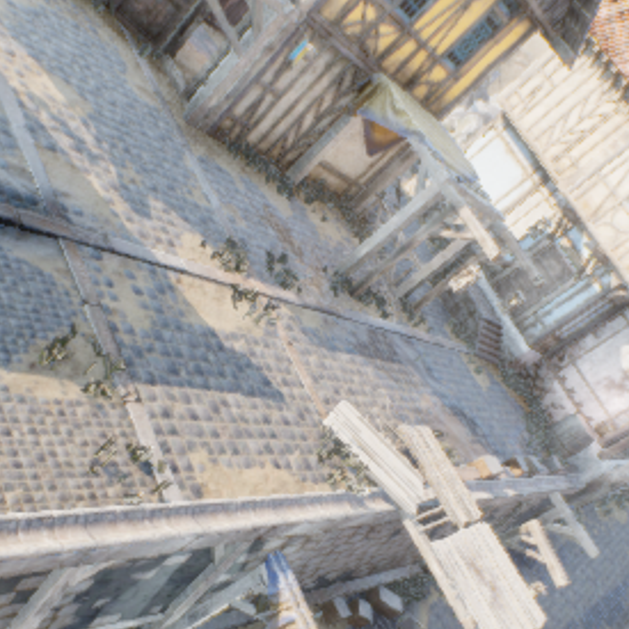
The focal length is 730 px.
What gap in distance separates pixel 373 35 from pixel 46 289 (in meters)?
9.78

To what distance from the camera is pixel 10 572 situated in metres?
6.04

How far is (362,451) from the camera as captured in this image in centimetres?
1169

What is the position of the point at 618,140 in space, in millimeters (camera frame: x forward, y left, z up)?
(21564, -8160, 4445)

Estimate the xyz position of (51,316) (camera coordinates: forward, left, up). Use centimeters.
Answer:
(835, 305, -8)

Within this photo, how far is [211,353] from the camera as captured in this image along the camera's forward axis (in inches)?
410

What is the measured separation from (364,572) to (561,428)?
8.30m

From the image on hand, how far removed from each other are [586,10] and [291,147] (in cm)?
674

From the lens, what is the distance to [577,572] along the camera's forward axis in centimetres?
2352

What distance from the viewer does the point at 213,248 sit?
12.6 metres

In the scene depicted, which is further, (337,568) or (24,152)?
(337,568)

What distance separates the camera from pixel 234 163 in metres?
15.9

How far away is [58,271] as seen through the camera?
9.02 meters

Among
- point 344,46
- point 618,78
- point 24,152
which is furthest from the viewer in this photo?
point 618,78

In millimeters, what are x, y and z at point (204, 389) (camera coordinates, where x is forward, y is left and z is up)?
(9686, 1495, -1070)

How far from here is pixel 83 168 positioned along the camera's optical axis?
435 inches

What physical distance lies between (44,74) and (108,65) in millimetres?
2329

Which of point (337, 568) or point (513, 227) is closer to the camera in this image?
point (337, 568)

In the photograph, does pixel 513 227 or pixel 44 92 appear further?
pixel 513 227

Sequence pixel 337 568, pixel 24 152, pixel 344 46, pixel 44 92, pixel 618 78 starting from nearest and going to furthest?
pixel 24 152 < pixel 44 92 < pixel 337 568 < pixel 344 46 < pixel 618 78

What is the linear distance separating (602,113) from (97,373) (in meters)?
19.5

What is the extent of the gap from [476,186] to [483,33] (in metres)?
3.15

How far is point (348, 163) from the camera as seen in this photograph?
18.8m
